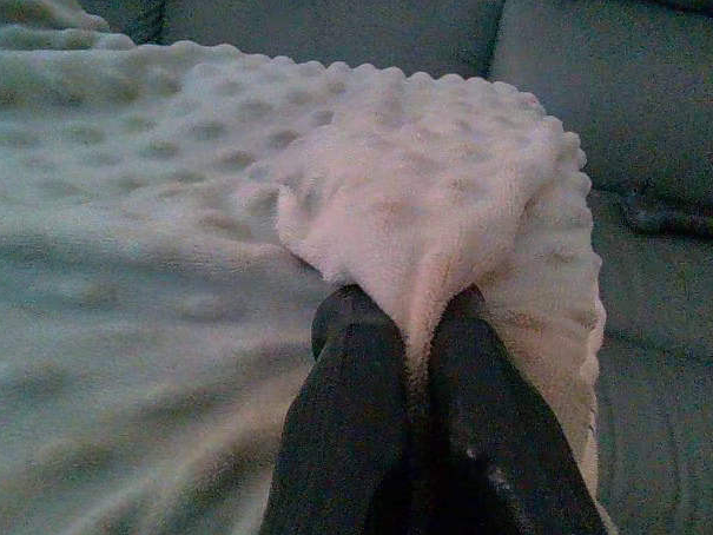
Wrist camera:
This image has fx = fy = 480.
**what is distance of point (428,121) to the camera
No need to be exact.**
7 inches

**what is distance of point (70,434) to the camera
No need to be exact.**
3 inches

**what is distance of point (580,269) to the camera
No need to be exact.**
5 inches

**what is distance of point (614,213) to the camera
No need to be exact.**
27 inches

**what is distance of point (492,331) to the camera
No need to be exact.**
3 inches

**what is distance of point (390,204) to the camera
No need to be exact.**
4 inches

